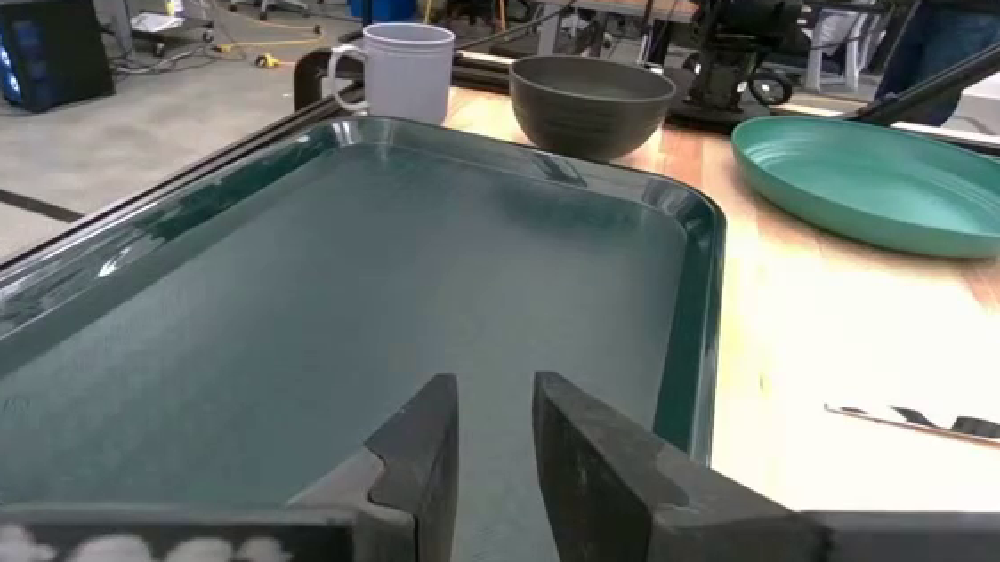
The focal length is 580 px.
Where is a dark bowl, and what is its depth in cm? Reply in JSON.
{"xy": [589, 100], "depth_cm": 48.0}
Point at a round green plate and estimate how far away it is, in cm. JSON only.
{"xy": [890, 187], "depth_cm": 54.3}
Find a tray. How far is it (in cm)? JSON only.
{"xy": [178, 363], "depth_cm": 28.2}
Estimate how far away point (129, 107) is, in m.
2.856
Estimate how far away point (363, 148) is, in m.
0.526
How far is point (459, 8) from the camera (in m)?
3.491
